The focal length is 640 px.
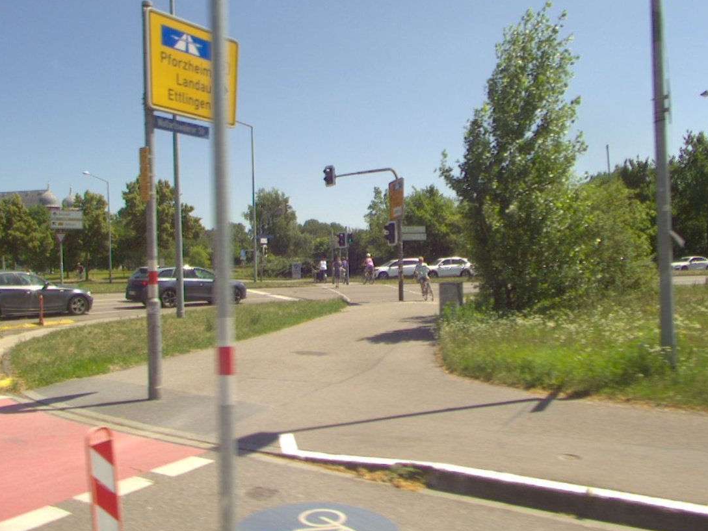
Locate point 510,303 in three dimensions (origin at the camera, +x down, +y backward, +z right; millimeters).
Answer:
(819, -14224, 3418)

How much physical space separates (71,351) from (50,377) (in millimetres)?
2522

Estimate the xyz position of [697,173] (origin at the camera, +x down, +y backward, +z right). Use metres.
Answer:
(-8.49, -63.89, 33.17)

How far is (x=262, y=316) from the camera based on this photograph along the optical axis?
17781 millimetres

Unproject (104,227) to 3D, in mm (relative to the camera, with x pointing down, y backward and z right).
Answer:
(-3758, -64030, -25529)

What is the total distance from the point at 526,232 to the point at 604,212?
2.89m

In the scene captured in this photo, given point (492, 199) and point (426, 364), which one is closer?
point (426, 364)

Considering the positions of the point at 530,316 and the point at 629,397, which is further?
the point at 530,316

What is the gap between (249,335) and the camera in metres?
13.6

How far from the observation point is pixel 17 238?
219 ft

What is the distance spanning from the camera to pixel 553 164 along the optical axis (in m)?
13.0

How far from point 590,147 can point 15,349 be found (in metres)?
10.9

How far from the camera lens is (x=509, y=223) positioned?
12686 mm

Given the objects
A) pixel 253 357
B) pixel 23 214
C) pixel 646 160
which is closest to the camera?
pixel 253 357

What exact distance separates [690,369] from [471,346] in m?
2.63

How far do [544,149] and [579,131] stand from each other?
70 cm

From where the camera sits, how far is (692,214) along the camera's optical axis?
69186 millimetres

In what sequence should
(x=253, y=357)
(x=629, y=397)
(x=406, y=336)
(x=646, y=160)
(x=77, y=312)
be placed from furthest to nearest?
(x=646, y=160) → (x=77, y=312) → (x=406, y=336) → (x=253, y=357) → (x=629, y=397)

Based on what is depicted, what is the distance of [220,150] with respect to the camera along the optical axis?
2215 mm

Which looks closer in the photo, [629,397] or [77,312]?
[629,397]

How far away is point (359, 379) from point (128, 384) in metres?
3.05

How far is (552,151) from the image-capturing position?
12.8m

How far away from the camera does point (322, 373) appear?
884cm
